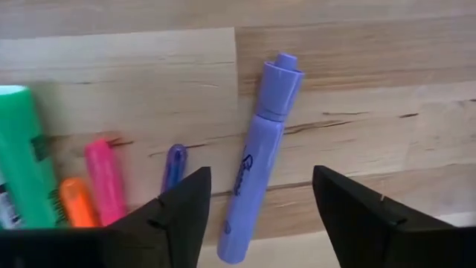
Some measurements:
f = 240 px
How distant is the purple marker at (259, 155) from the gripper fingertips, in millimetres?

about 18 mm

